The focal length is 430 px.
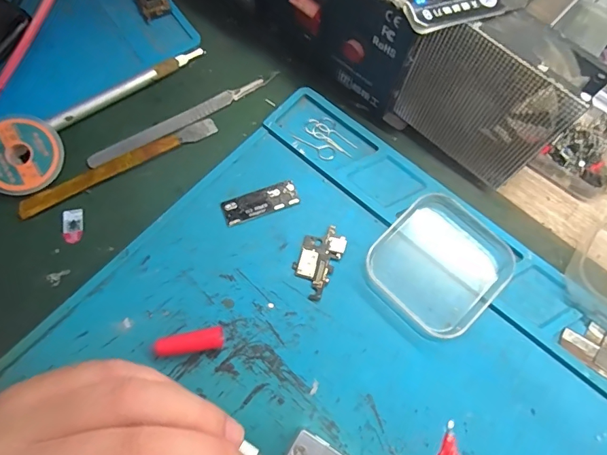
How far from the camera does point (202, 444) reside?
15.6cm

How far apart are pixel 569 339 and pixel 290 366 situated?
148mm

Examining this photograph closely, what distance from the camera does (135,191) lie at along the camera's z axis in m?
0.252

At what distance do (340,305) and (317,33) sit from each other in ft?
0.508

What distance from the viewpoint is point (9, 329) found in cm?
22.4

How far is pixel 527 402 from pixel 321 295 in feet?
0.376

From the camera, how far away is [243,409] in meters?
0.211

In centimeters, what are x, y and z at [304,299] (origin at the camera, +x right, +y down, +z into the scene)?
(0.1, 3.9, 23.2)

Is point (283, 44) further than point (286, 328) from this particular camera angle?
Yes

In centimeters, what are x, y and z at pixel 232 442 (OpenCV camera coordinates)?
(-2.8, 8.5, 17.1)

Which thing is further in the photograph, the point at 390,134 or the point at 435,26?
the point at 390,134

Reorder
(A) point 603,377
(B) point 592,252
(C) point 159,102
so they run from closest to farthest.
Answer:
(A) point 603,377 → (B) point 592,252 → (C) point 159,102

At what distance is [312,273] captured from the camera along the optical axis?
235 millimetres

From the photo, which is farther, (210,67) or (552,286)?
(210,67)

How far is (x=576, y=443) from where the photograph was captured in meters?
0.208

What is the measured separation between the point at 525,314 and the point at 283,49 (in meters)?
0.215

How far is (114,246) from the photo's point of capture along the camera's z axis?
9.41 inches

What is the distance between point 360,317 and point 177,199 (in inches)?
4.83

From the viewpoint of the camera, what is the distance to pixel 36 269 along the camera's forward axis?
234 millimetres

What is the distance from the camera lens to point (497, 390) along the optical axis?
216 millimetres

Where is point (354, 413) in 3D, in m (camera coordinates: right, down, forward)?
(0.025, 0.092, 0.213)

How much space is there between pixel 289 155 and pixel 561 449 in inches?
8.15

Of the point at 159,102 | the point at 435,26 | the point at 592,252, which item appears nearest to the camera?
the point at 435,26
